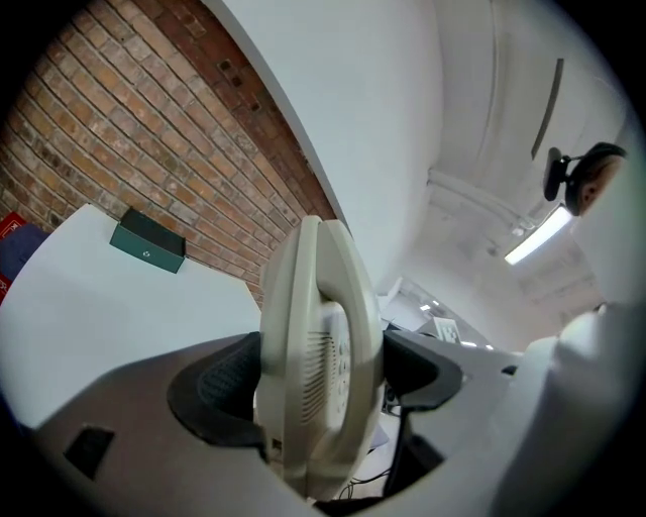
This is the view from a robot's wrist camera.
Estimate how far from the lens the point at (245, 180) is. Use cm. Around 55.1 cm.
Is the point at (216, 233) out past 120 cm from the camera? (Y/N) N.
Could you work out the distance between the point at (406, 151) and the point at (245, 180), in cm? ~114.8 cm
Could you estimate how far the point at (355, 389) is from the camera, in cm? About 6.4 cm from the camera.
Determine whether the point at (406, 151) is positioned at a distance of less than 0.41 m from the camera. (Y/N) N.
